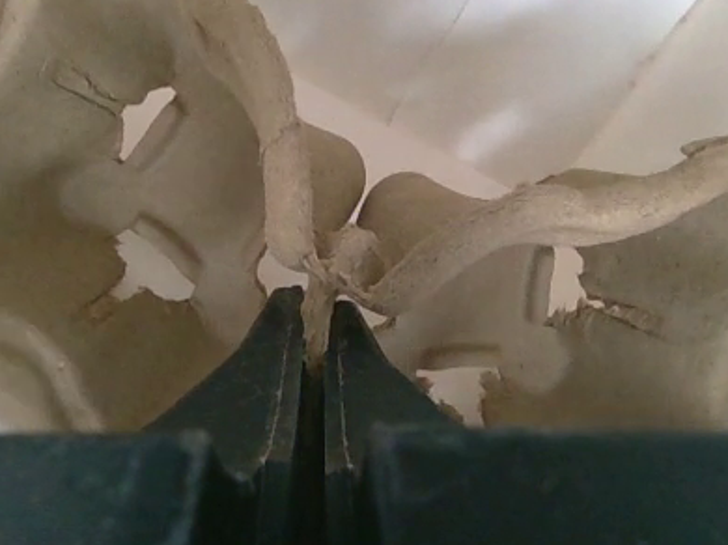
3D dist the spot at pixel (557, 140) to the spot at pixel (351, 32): 0.088 metres
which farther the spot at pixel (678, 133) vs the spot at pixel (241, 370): The spot at pixel (678, 133)
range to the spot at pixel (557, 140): 0.279 metres
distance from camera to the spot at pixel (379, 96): 0.265 metres
